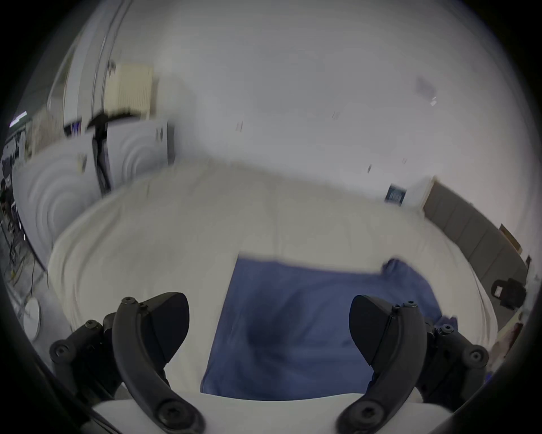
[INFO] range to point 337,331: 26 cm
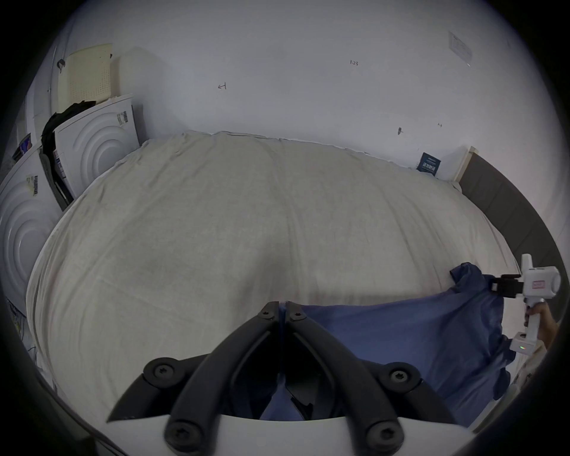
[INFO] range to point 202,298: 20 cm
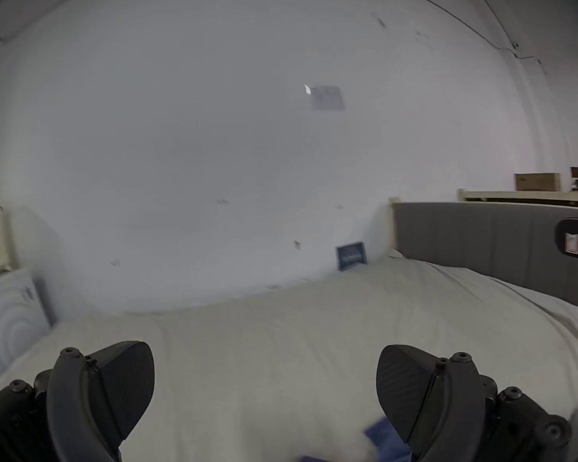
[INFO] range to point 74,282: 86 cm
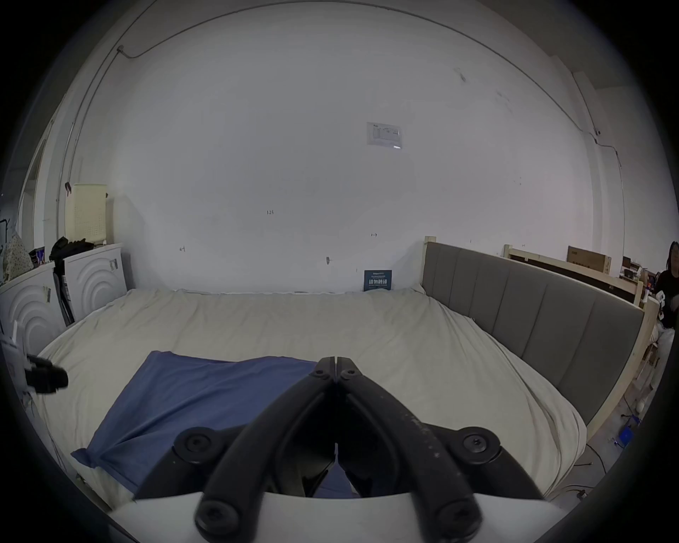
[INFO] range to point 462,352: 52 cm
